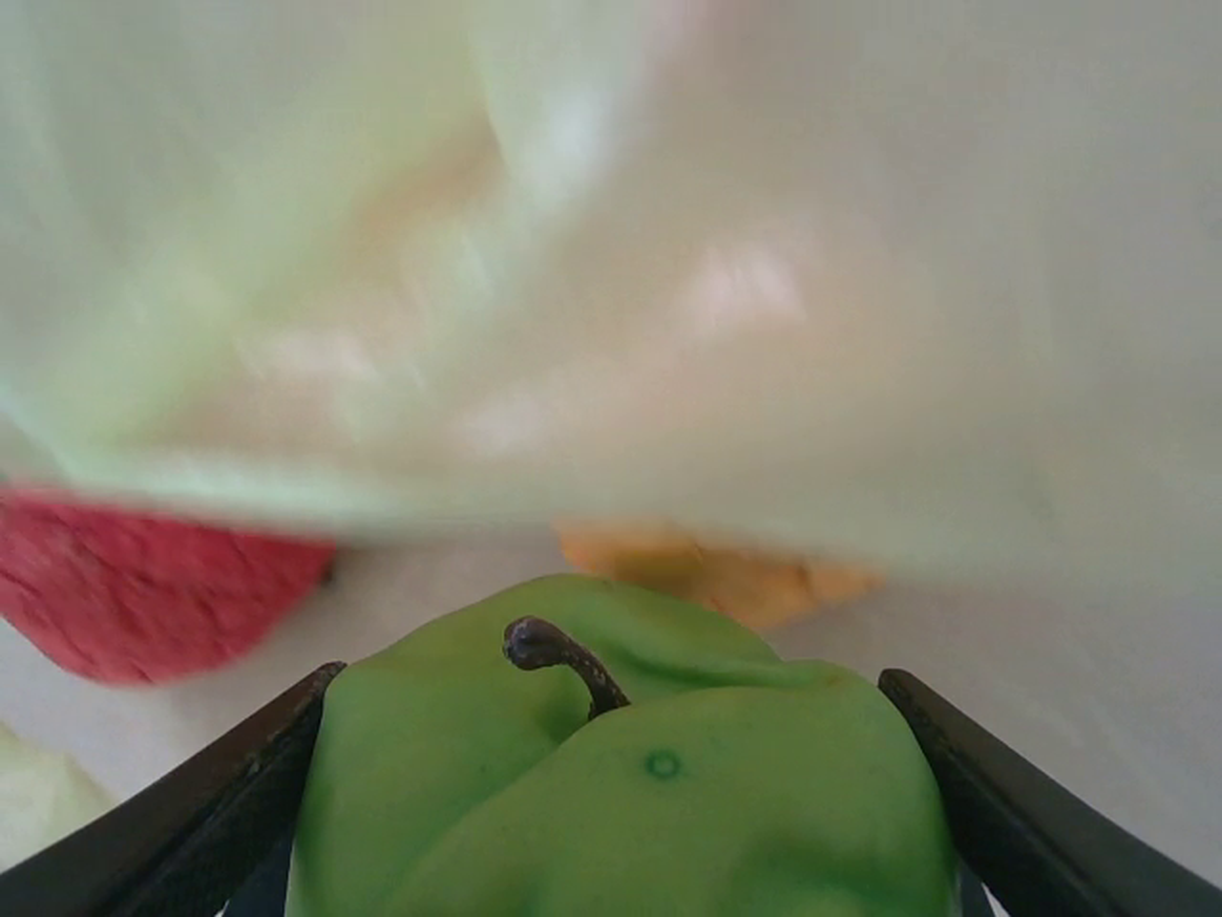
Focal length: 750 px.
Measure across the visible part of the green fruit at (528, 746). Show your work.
True span ≈ 6.1 cm
Opposite edges: (317, 746), (917, 746)
Span in pixels = 917 − 317 = 600 px
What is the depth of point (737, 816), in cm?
6.5
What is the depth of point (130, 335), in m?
0.208
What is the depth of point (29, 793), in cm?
19.5
